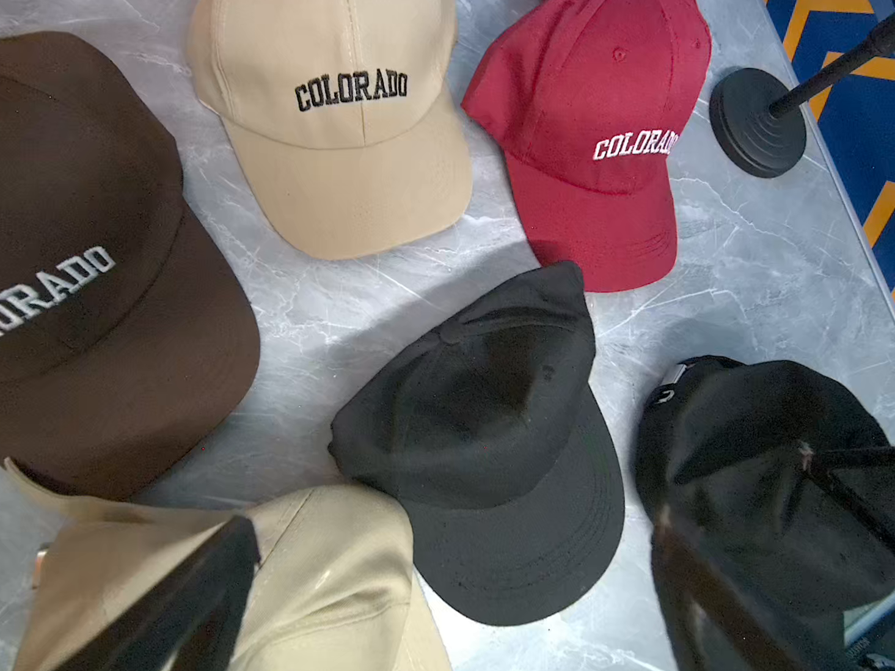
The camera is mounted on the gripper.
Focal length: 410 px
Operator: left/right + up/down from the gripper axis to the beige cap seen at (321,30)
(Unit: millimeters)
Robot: left 82 millimeters / up 115 millimeters
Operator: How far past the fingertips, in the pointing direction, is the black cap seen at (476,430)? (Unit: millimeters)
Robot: 111 millimeters
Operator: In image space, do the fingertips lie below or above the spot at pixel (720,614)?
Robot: above
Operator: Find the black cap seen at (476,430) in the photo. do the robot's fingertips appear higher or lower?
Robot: lower
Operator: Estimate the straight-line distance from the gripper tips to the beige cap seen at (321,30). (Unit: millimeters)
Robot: 268 millimeters
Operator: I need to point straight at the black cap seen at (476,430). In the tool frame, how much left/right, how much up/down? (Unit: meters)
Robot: right 0.011 meters / down 0.072 meters
